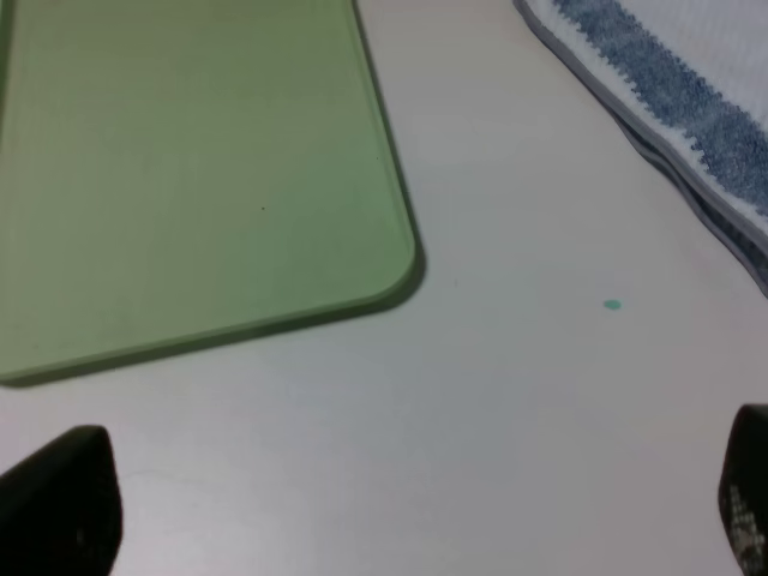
Looking down the gripper's axis, the fingertips are behind the towel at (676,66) by 396 mm.
With the gripper as reference, the towel sits to the right.
